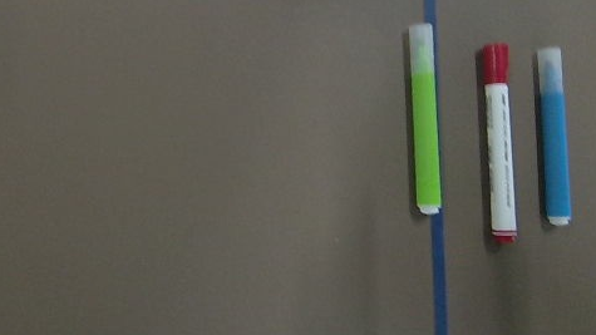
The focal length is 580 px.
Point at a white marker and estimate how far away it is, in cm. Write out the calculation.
Position in the image: (494, 53)
Edges: (494, 44), (504, 242)
Apparent size = sqrt((504 - 494)**2 + (242 - 44)**2) = 198 px
Real size ~ 14.1 cm
Distance = focal length * real size / apparent size = 580 * 14.1 / 198 = 41.3 cm
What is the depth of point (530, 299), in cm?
41.7
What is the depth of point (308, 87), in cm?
38.9
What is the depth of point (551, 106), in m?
0.431
